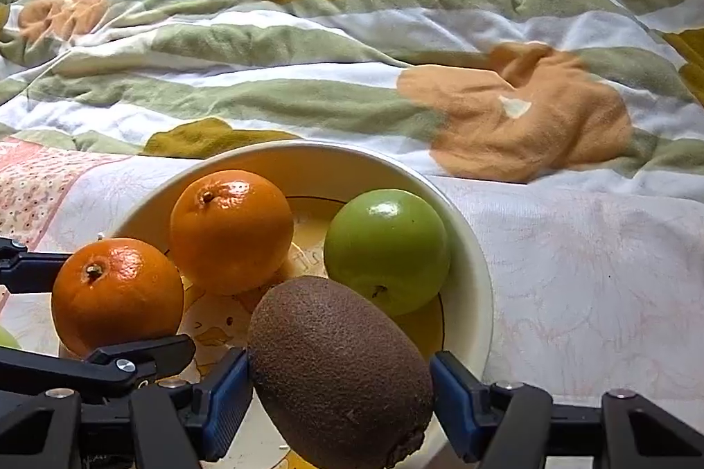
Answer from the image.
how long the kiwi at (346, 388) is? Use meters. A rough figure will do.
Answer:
Around 0.06m long.
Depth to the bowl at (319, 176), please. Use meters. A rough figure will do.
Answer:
0.28m from the camera.
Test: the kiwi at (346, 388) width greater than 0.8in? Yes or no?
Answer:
Yes.
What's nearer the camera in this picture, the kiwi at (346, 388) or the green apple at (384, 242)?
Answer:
Closer: the kiwi
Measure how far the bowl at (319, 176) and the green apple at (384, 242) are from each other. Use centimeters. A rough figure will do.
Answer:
~9cm
